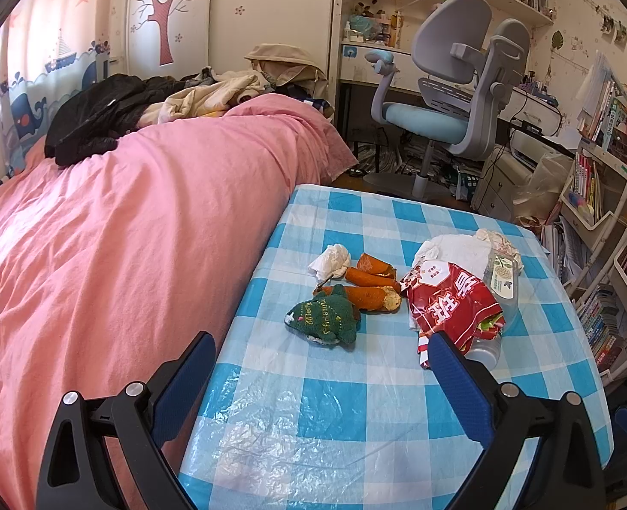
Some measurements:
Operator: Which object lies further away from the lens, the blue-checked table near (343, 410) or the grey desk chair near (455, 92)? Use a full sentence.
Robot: Of the blue-checked table near (343, 410) and the grey desk chair near (455, 92), the more remote from the camera is the grey desk chair.
